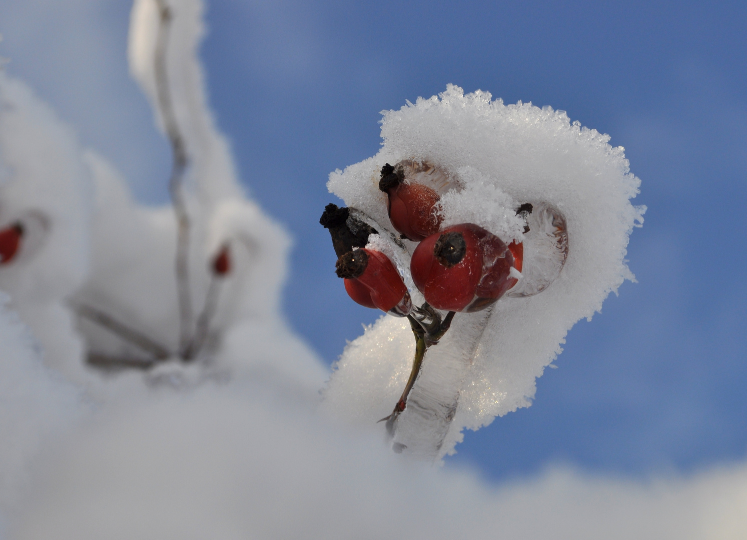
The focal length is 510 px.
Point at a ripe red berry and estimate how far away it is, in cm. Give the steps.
Pixel: (463, 268)
Endpoints: (412, 272), (515, 264)
Apparent size = sqrt((515 - 412)^2 + (272 - 264)^2) = 103 px
Real size ≈ 1.3 cm
Depth = focal length * real size / apparent size = 510 * 1.3 / 103 = 6.4 cm
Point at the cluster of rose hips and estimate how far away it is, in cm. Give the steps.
Pixel: (432, 261)
Endpoints: (328, 205), (477, 311)
Apparent size = sqrt((477 - 328)^2 + (311 - 205)^2) = 183 px
Real size ≈ 2.3 cm
Depth = focal length * real size / apparent size = 510 * 2.3 / 183 = 6.4 cm
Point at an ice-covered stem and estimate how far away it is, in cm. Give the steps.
Pixel: (424, 340)
Endpoints: (389, 435), (434, 309)
Apparent size = sqrt((434 - 389)^2 + (435 - 309)^2) = 134 px
Real size ≈ 1.9 cm
Depth = focal length * real size / apparent size = 510 * 1.9 / 134 = 7.2 cm
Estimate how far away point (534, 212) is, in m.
0.07
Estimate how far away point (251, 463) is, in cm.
6.0
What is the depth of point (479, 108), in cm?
7.0
